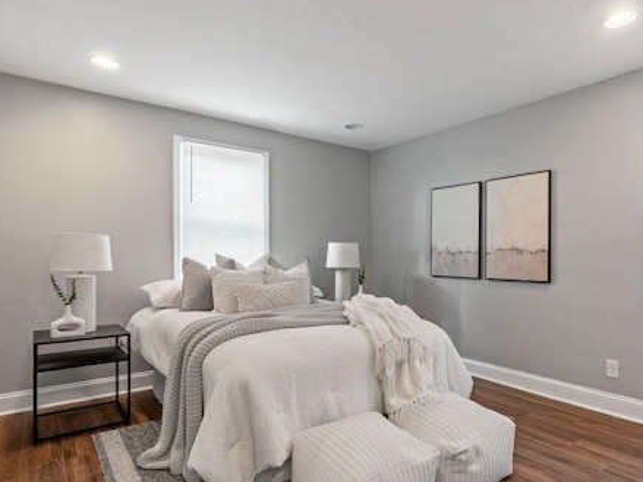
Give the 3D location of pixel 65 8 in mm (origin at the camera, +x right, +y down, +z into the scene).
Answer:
(-1380, -1272, 2628)

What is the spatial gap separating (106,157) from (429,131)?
3.08 metres

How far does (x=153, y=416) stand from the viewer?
130 inches

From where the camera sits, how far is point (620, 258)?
2955 millimetres

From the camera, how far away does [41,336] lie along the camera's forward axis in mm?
3290

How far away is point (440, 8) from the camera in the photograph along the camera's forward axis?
2363 millimetres

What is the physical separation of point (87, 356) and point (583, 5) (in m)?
3.74

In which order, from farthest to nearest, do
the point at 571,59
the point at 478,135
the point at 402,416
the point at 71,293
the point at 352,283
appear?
1. the point at 352,283
2. the point at 478,135
3. the point at 71,293
4. the point at 571,59
5. the point at 402,416

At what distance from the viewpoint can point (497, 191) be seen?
387 cm

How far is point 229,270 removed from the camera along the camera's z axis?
3791 millimetres

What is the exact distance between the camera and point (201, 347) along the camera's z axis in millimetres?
2371

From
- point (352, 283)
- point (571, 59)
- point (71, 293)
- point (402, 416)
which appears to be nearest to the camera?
point (402, 416)

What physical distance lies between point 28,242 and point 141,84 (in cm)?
149

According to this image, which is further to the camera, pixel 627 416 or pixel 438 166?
pixel 438 166

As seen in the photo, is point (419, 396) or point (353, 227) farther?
point (353, 227)

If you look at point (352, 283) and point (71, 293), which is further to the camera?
point (352, 283)

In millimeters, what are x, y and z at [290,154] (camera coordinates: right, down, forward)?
(-309, -949, 4889)

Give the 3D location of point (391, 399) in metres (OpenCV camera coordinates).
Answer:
(0.42, 0.92, 2.43)

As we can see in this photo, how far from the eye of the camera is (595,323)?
10.1 feet

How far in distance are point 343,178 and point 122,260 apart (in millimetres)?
2545

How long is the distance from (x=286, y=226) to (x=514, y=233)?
7.87 feet

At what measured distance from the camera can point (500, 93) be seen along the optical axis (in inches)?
137

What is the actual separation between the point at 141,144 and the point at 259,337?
97.0 inches
